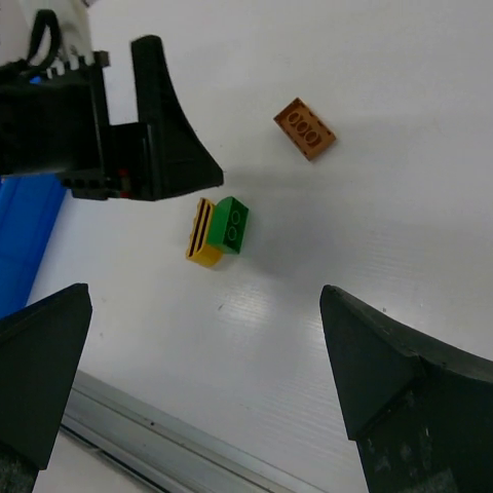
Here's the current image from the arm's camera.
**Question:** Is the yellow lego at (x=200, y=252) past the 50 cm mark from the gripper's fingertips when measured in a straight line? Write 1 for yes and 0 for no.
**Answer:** 0

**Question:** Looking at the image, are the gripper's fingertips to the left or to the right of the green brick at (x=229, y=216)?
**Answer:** Left.

